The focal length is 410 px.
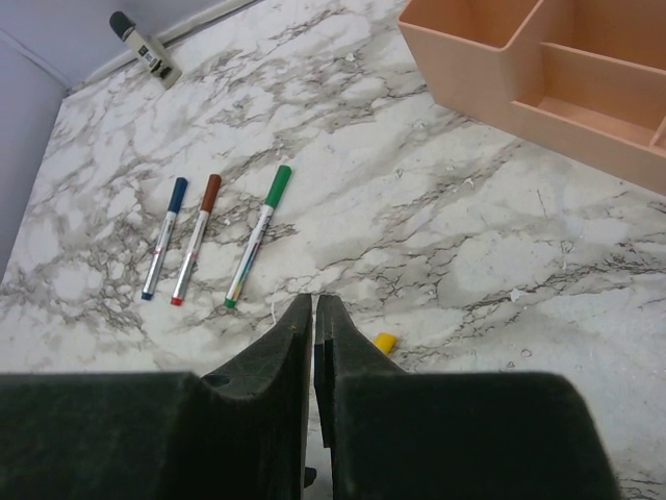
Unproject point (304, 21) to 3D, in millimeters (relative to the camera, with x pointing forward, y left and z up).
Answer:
(460, 35, 260)

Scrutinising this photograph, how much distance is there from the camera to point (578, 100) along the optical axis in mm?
262

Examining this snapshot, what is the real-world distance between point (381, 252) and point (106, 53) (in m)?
0.645

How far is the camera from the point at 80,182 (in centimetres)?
59.8

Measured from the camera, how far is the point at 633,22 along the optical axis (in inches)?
8.86

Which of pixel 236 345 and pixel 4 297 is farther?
pixel 4 297

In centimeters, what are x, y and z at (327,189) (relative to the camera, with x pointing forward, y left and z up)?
(36.6, 0.7, 5.6)

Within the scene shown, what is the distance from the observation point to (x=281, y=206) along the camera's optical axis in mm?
387

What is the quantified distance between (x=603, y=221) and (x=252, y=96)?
369 millimetres

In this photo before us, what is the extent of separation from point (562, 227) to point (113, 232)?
1.615 ft

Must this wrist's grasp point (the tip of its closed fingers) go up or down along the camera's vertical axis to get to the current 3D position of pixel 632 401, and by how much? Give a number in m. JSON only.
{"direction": "down", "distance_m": 0.062}

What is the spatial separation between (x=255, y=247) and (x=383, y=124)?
0.159 m

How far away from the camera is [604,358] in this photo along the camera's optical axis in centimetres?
23.0

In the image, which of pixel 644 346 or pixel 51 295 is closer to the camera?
pixel 644 346

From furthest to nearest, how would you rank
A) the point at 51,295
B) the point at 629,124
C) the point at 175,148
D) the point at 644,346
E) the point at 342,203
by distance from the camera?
the point at 51,295
the point at 175,148
the point at 342,203
the point at 629,124
the point at 644,346

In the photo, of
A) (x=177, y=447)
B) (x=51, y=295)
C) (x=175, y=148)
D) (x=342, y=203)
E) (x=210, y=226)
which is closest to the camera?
(x=177, y=447)

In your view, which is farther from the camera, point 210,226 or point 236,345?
point 210,226

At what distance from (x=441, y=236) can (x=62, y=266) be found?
0.512 metres

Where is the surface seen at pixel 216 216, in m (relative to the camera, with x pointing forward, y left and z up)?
(0.427, 0.123, 0.037)

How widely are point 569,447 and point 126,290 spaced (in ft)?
1.651

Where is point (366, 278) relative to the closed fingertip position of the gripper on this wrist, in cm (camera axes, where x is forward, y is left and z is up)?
(17.0, -3.2, -0.2)

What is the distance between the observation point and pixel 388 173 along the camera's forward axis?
34.0cm

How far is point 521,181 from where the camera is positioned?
0.284 meters

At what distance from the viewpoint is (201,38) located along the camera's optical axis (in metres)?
0.561

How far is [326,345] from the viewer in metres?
0.096

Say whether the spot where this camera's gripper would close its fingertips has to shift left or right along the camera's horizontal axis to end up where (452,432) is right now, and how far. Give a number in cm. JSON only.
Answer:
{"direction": "right", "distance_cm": 1.6}

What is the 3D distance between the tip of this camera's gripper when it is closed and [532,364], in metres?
0.167
